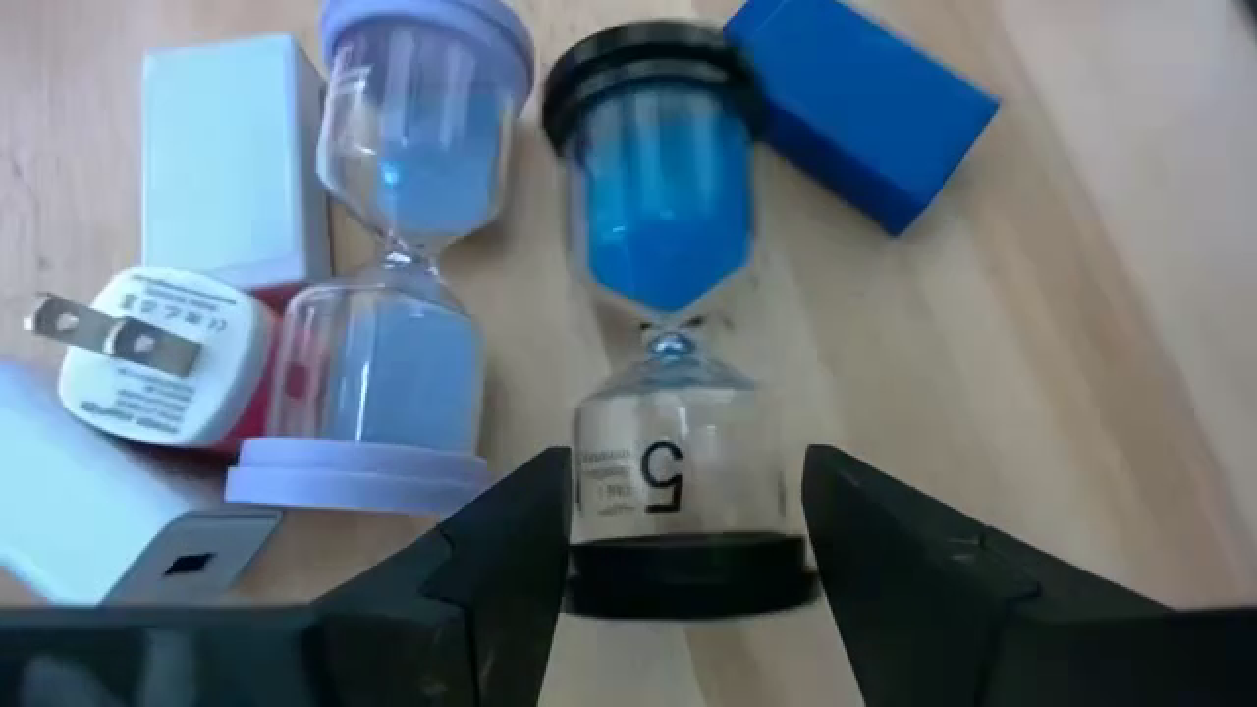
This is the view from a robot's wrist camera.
I'd like the distance from the camera to the white block at [232, 158]. Use millimeters. Roughly is fine. Digits only.
133
I'd like the distance from the camera to the blue block at [855, 107]. Use millimeters. Roughly is fine. Digits only.
140
I'd like the distance from the camera to the white plug. Use millimeters. Roughly is fine. Digits only.
103
I'd like the distance from the camera to the black hourglass. Use millimeters. Roughly is fine. Digits only.
113
How much jaw opening does the white plug require? Use millimeters. Roughly is fine. Digits only.
32
